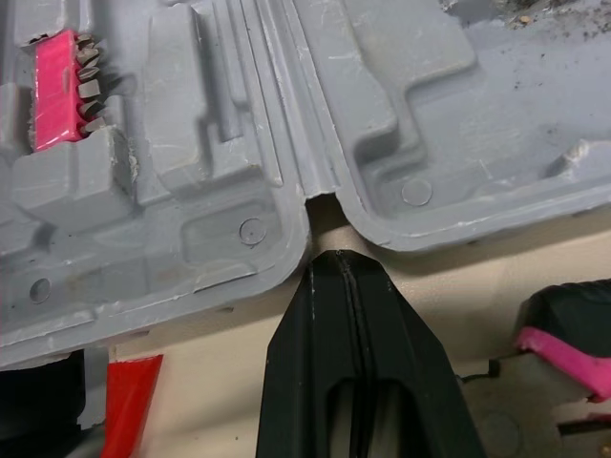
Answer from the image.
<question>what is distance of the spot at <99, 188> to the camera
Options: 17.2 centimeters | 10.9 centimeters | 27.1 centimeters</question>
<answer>10.9 centimeters</answer>
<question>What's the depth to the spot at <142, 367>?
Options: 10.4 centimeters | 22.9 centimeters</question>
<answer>10.4 centimeters</answer>
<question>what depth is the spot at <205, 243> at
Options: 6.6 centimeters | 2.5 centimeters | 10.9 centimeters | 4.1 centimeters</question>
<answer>10.9 centimeters</answer>
